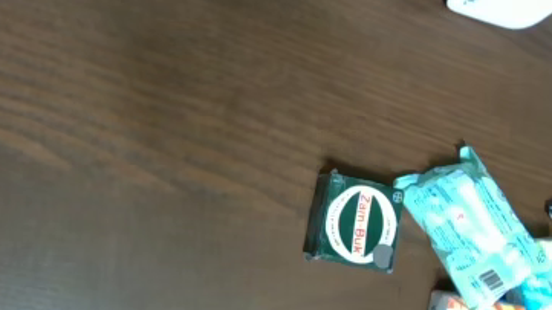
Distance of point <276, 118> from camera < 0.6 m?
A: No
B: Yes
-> B
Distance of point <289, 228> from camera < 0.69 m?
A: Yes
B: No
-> A
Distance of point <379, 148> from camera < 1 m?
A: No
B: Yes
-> B
